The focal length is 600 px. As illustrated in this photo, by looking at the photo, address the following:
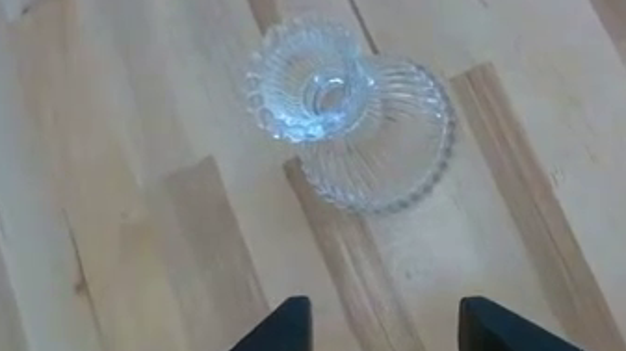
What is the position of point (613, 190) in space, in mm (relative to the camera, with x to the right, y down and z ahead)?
(116, 6, 227)

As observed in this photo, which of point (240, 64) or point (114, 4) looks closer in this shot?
point (240, 64)

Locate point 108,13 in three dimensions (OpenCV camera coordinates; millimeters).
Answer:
(-104, -82, 322)

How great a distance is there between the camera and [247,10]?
0.294 metres

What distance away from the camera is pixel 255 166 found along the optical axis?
281mm

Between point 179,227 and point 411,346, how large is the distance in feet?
0.402

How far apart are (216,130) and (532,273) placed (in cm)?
15.6

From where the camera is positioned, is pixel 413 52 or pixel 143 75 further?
pixel 143 75

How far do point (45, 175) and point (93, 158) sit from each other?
3.1 centimetres

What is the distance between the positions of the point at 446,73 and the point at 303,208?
0.278 feet

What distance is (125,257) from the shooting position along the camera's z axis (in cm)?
29.7

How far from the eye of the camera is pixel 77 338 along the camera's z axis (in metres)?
0.300

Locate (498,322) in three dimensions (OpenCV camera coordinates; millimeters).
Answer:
(29, 23, 90)

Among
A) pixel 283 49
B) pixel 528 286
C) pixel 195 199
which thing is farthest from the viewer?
pixel 195 199

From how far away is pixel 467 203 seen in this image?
245 millimetres

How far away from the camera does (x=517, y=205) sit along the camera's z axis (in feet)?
0.783

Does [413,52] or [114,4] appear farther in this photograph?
[114,4]

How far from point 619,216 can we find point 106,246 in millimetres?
233

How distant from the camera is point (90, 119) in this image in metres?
0.316

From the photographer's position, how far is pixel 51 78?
329mm

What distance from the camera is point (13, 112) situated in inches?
13.17

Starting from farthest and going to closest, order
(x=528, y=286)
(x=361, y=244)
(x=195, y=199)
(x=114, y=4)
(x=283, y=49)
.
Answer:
1. (x=114, y=4)
2. (x=195, y=199)
3. (x=361, y=244)
4. (x=528, y=286)
5. (x=283, y=49)

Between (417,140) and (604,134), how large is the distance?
74 millimetres
